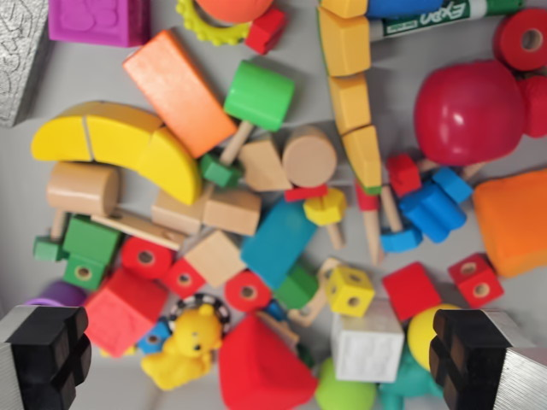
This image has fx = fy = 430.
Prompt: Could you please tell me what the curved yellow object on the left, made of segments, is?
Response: It is a toy banana split into segments.

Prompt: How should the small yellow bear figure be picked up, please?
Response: Grip it gently around its body and lift it slowly so the nearby pieces aren't knocked about.

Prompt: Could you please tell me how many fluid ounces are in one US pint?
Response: There are 16 US fluid ounces in one US pint.

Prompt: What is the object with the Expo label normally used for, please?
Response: Writing on whiteboards

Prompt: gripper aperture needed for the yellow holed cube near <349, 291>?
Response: 42 mm

